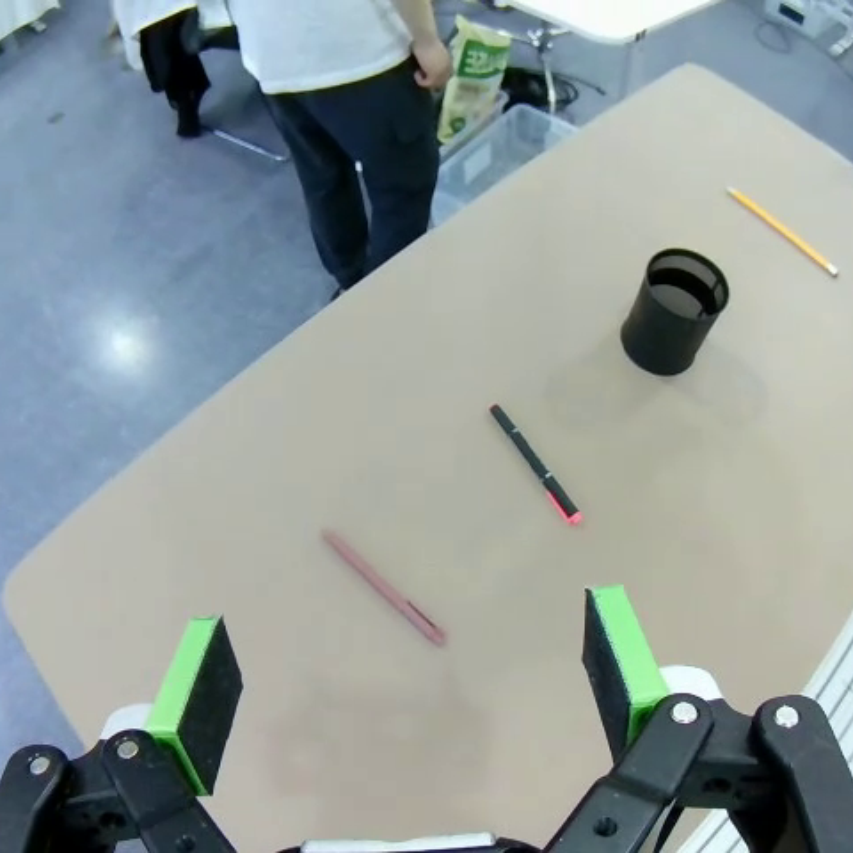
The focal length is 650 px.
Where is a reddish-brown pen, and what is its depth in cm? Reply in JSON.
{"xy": [382, 589], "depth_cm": 53.7}
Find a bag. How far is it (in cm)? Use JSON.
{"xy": [477, 73], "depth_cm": 177.6}
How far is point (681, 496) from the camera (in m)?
0.560
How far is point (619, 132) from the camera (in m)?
0.769
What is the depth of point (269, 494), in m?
0.583
